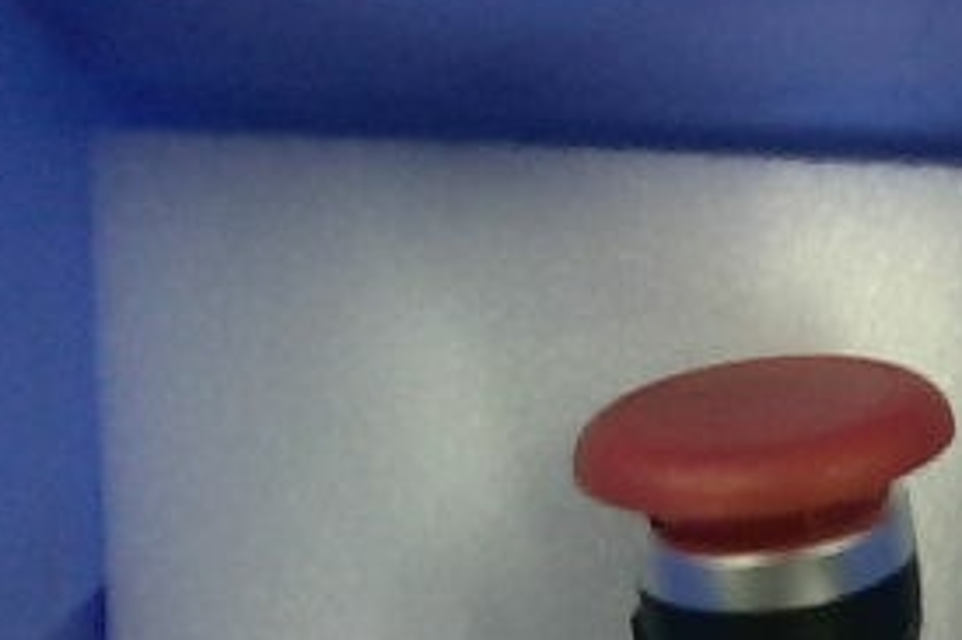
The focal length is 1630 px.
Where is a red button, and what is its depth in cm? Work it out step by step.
Pixel: (760, 452)
Endpoints: (575, 466), (945, 441)
Apparent size = sqrt((945 - 575)^2 + (466 - 441)^2) = 371 px
Actual size ≈ 3.9 cm
Depth = focal length * actual size / apparent size = 1630 * 3.9 / 371 = 17.1 cm
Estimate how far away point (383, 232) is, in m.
0.186
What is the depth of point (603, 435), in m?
0.173
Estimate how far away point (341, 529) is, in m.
0.193
